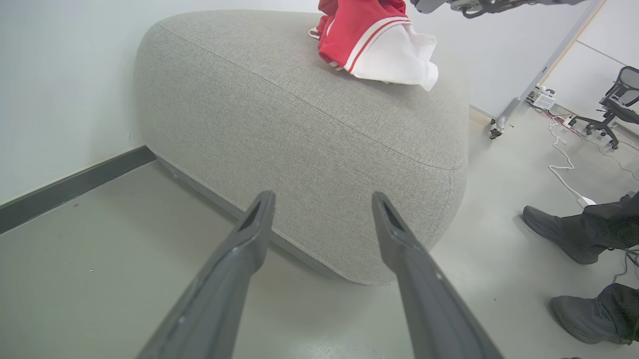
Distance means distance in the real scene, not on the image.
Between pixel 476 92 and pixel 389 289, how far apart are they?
145.6 centimetres

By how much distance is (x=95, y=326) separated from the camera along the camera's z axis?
0.33 metres

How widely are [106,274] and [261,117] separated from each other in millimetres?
368

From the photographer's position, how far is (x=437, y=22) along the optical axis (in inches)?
53.02

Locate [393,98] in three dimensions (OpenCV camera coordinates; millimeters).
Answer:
(102, -130, 343)

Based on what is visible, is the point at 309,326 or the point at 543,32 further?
the point at 543,32

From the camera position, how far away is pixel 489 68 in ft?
4.47

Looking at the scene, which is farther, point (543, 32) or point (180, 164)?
point (543, 32)

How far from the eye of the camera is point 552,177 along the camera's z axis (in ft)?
4.22

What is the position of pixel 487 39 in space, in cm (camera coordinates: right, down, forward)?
(91.5, -83.3, 129.6)

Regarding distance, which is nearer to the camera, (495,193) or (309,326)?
(309,326)

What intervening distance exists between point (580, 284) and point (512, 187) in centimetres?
46.0

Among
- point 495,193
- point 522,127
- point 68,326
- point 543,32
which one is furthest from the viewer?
point 522,127

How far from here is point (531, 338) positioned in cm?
53.2

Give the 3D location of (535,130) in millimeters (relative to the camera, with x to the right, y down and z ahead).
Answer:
(1718, -481, 1891)

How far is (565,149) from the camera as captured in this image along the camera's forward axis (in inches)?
68.74

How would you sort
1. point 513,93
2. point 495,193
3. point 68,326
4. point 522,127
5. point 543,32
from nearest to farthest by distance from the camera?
point 68,326 → point 495,193 → point 543,32 → point 513,93 → point 522,127

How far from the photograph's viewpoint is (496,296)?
1.943 ft

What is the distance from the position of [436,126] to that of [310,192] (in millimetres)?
198

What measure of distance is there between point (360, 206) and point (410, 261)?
223 millimetres

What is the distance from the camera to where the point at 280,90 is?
1.030 ft

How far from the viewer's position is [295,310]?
1.445ft

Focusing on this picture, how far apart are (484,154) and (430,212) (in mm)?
1165
